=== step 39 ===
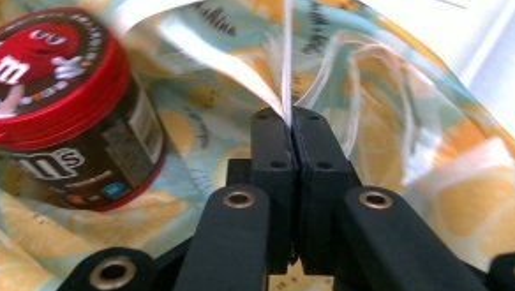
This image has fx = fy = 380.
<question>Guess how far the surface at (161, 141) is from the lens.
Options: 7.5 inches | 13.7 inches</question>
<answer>7.5 inches</answer>
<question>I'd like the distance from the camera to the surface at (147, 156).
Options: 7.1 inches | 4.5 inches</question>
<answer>7.1 inches</answer>
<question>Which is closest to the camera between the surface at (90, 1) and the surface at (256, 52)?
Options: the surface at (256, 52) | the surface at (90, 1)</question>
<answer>the surface at (256, 52)</answer>
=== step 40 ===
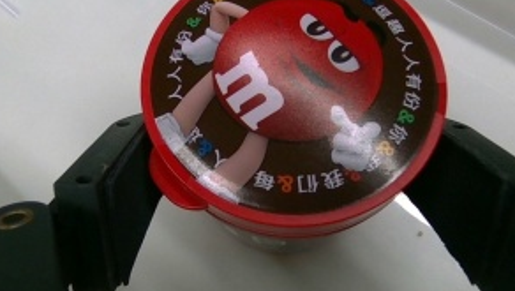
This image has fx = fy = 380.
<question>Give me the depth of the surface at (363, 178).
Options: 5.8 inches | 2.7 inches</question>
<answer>2.7 inches</answer>
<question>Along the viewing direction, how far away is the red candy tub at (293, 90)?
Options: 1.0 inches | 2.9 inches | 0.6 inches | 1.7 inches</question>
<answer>2.9 inches</answer>
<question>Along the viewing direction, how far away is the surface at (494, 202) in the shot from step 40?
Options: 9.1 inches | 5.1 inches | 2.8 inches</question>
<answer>2.8 inches</answer>
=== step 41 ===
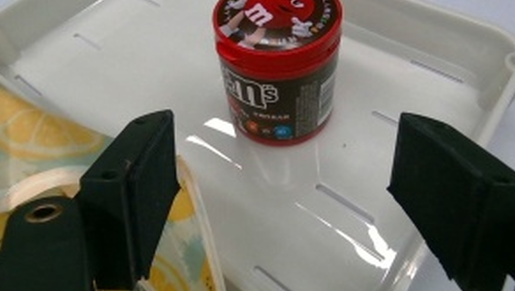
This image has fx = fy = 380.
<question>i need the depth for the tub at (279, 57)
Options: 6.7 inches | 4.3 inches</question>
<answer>6.7 inches</answer>
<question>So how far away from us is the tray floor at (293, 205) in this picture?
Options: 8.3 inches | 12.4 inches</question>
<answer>8.3 inches</answer>
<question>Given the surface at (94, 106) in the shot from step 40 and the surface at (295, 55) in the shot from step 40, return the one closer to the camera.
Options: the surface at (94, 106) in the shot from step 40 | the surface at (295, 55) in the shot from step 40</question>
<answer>the surface at (295, 55) in the shot from step 40</answer>
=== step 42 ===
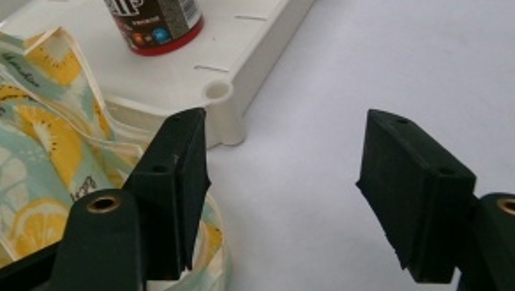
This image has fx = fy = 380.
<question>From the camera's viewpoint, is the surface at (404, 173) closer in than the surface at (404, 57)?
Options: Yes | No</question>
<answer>Yes</answer>
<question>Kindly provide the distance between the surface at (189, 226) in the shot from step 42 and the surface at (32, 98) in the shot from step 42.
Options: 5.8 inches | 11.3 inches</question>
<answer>5.8 inches</answer>
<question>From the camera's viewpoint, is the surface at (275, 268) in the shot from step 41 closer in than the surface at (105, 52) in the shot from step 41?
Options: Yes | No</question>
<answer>Yes</answer>
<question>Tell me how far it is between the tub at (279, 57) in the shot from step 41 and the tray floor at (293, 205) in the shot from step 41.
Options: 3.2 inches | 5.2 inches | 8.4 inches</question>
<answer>3.2 inches</answer>
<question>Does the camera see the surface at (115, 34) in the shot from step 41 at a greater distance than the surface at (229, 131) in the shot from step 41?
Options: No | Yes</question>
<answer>Yes</answer>
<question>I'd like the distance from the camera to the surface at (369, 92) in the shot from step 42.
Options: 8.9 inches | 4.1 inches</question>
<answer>8.9 inches</answer>
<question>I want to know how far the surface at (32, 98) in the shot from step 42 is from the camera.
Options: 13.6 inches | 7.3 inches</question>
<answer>7.3 inches</answer>
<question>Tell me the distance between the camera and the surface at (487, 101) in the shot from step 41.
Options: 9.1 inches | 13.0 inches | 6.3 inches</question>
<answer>9.1 inches</answer>
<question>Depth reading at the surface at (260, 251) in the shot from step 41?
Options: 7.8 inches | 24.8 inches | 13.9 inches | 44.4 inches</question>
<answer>7.8 inches</answer>
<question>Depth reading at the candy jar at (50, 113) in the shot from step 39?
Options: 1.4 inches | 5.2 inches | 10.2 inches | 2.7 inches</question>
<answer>5.2 inches</answer>
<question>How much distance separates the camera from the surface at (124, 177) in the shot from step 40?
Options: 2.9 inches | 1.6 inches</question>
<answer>2.9 inches</answer>
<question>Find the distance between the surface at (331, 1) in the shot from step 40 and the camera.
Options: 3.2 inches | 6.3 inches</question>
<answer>3.2 inches</answer>
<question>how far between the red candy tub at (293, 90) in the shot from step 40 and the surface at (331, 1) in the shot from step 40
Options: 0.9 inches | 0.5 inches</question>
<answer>0.9 inches</answer>
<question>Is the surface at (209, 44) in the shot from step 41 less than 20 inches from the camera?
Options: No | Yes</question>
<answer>Yes</answer>
